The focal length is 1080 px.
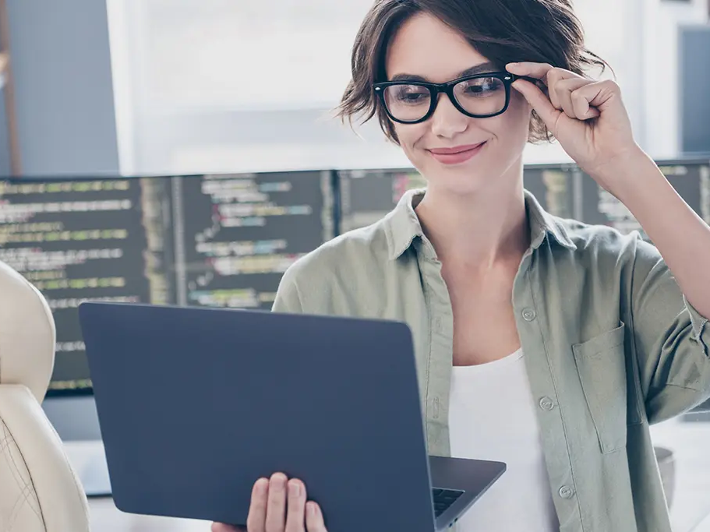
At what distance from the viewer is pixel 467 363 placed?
47.1 inches

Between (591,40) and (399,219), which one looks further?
(591,40)

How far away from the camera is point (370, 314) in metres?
1.22

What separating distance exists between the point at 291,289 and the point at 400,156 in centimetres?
226

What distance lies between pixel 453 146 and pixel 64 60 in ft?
7.39

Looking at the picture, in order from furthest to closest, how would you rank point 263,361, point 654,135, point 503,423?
point 654,135 → point 503,423 → point 263,361

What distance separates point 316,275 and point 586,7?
2402 mm

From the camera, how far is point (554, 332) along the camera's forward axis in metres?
1.19

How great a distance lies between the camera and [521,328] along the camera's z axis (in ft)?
3.91

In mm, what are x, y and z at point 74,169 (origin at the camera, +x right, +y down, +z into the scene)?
(-821, -283, 3189)

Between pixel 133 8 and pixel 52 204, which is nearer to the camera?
pixel 52 204

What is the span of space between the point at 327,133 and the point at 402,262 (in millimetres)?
2252

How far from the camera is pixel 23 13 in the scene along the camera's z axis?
3101 mm

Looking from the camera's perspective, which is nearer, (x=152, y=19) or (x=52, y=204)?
(x=52, y=204)

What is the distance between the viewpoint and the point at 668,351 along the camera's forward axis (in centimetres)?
117

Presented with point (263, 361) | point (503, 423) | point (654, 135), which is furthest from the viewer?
point (654, 135)

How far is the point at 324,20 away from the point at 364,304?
227 centimetres

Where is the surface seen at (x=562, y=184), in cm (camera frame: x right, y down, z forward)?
(36, -14, 187)

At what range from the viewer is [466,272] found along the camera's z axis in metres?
1.25

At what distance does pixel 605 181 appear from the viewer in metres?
1.10

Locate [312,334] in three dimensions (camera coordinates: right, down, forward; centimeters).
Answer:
(-4, 6, 89)

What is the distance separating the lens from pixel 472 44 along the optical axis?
1120 millimetres

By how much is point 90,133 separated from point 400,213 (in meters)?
2.12
